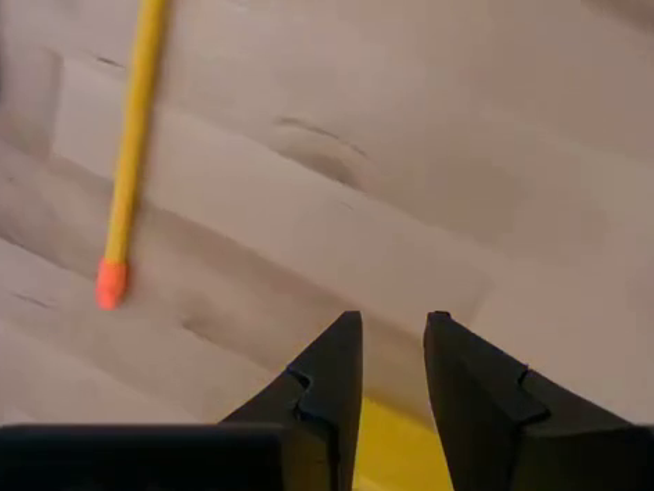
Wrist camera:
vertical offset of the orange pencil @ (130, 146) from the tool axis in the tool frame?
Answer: up 3.3 centimetres
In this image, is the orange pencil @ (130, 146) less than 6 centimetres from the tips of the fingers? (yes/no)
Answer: no
